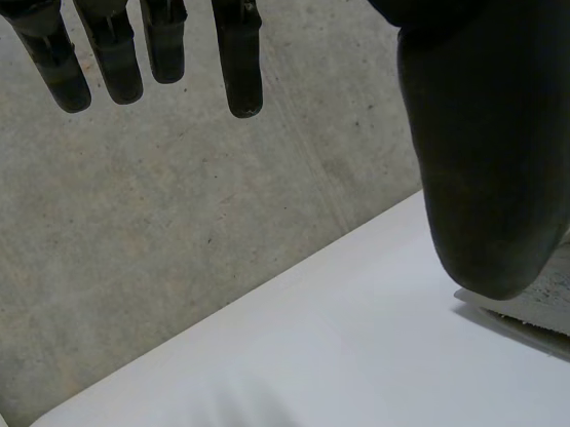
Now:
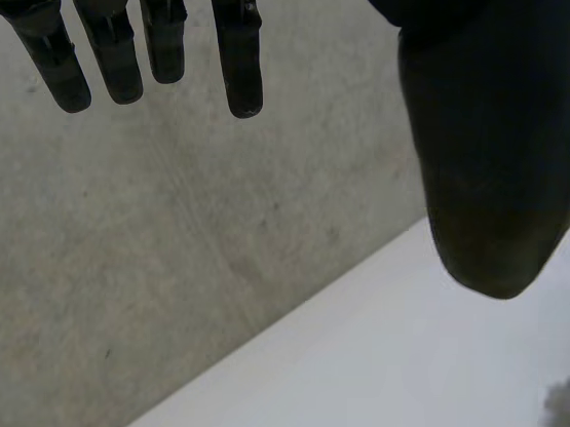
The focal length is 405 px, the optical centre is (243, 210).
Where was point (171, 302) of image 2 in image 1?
[266, 196]
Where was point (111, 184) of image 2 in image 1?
[209, 79]
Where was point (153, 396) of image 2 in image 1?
[250, 282]
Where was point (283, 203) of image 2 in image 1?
[378, 104]
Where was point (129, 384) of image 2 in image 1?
[228, 269]
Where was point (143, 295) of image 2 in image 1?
[240, 188]
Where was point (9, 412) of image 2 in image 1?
[127, 283]
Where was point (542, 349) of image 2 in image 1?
out of view
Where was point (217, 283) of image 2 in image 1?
[309, 181]
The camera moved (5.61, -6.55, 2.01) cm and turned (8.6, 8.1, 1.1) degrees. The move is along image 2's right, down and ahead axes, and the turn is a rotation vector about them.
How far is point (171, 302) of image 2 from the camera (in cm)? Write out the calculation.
Match in image 1: (266, 196)
Lens distortion: small
Without the rotation = (266, 196) rotated by (-8.6, -8.1, -1.1) degrees = (209, 257)
Shift in y = 257 - 302 = -45 px
Pixels from centre = 257 - 210 = 47 px
Depth = (focal length * move down - pixels from centre * move ahead) / shift = (405 * (-6.55) - 47 * 2.01) / (-45) = (-2652.75 - 94.47) / (-45) = -2747.22 / (-45) = 61.0 cm
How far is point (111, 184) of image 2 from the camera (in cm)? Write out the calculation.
Match in image 1: (209, 79)
Lens distortion: small
Without the rotation = (209, 79) rotated by (-8.6, -8.1, -1.1) degrees = (151, 143)
Shift in y = 143 - 184 = -41 px
Pixels from centre = 143 - 210 = -67 px
Depth = (focal length * move down - pixels from centre * move ahead) / shift = (405 * (-6.55) - (-67) * 2.01) / (-41) = (-2652.75 - (-134.67)) / (-41) = -2518.08 / (-41) = 61.4 cm
